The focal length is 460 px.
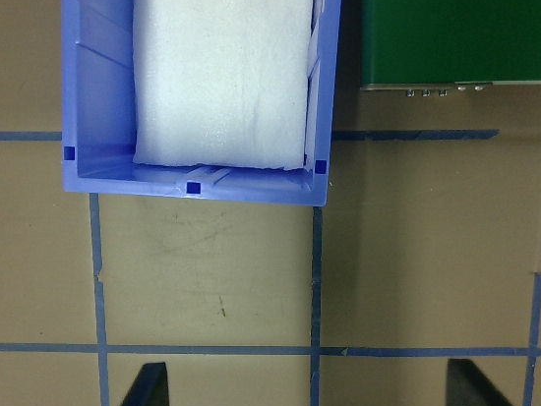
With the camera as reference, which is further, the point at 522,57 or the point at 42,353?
the point at 42,353

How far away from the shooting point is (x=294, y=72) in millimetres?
433

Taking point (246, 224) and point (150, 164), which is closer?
point (150, 164)

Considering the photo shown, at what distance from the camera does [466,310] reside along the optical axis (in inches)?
19.62

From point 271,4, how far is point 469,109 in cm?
22.5

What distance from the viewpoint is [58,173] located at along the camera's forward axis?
48.5 centimetres

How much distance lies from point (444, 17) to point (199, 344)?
407 mm

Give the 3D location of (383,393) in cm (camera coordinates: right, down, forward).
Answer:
(12.7, 21.6, 51.3)

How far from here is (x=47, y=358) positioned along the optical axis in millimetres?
515

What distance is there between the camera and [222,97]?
438 millimetres

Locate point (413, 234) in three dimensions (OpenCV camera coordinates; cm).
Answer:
(15.3, 3.4, 48.8)

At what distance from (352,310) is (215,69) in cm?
29.1

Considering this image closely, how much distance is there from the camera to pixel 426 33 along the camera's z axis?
1.280 feet

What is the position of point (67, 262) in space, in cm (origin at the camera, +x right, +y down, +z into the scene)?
(-22.3, 6.6, 49.9)

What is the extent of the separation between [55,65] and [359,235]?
363 millimetres

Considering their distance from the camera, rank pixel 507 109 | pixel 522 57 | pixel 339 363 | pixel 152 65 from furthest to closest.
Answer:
pixel 339 363
pixel 507 109
pixel 152 65
pixel 522 57

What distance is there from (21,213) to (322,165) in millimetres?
346

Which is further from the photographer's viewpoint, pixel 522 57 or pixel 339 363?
pixel 339 363

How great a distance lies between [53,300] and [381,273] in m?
0.36

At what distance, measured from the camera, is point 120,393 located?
519 mm

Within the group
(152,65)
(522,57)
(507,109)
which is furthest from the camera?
(507,109)

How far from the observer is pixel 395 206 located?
1.587 feet

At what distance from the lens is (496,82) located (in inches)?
15.52
